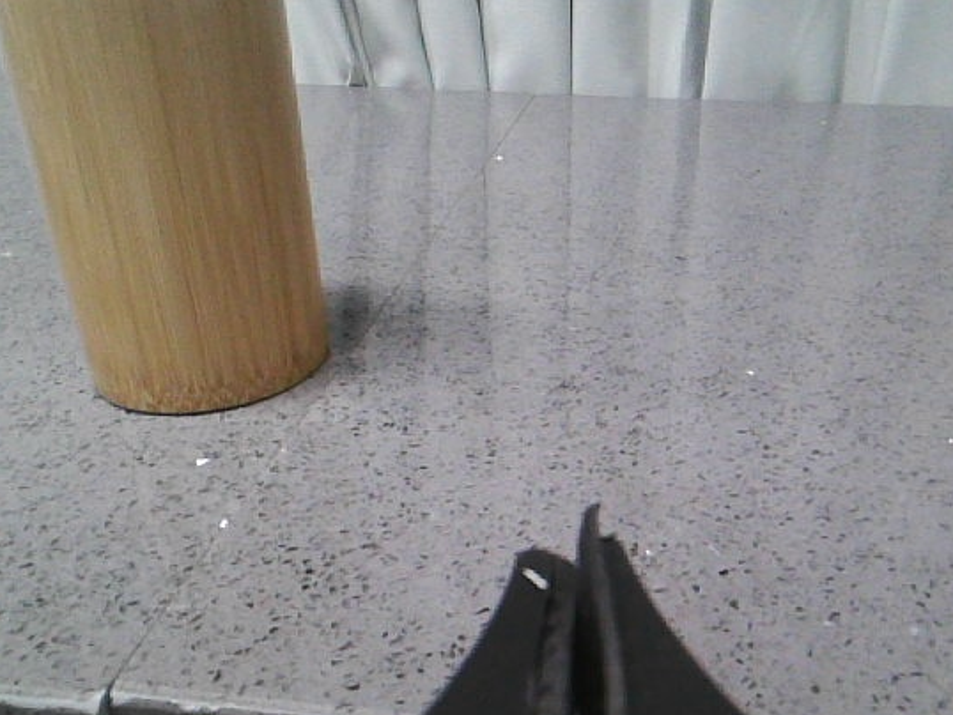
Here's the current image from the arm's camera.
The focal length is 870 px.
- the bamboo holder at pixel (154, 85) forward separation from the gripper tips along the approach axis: 15 centimetres
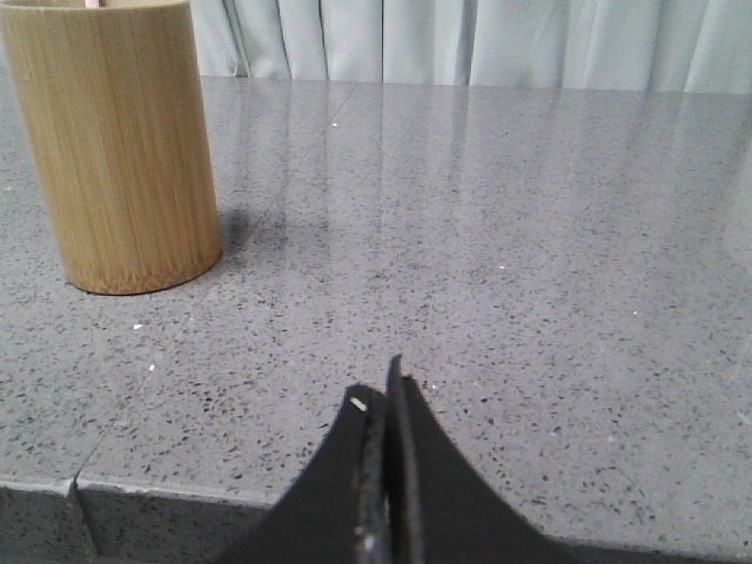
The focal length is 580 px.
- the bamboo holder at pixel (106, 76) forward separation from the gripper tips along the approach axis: 15 centimetres
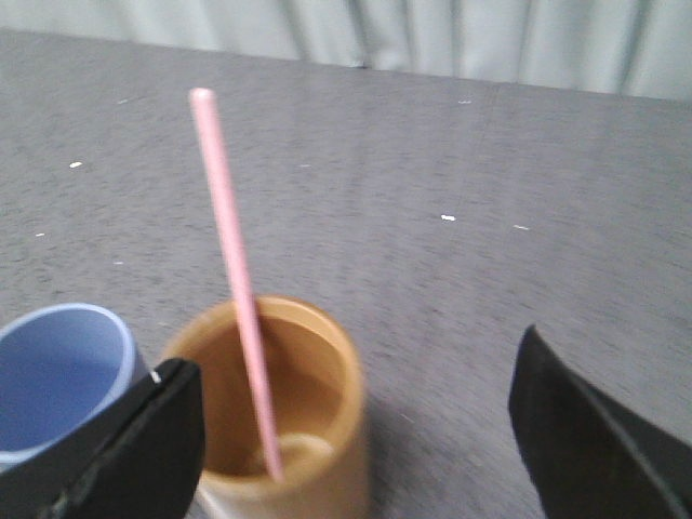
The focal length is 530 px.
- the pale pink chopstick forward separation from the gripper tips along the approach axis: 12 centimetres
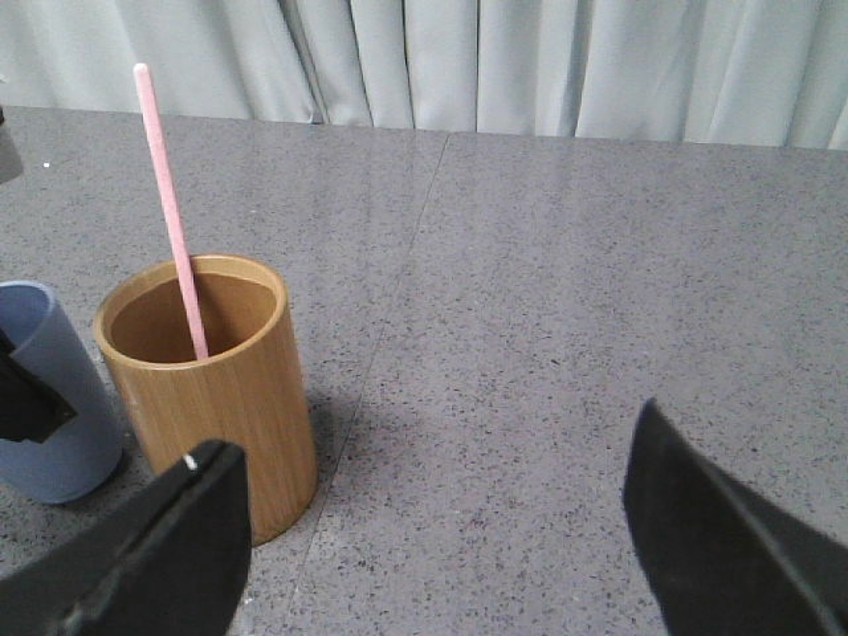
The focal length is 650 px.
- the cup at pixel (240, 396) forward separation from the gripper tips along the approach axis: 15 centimetres
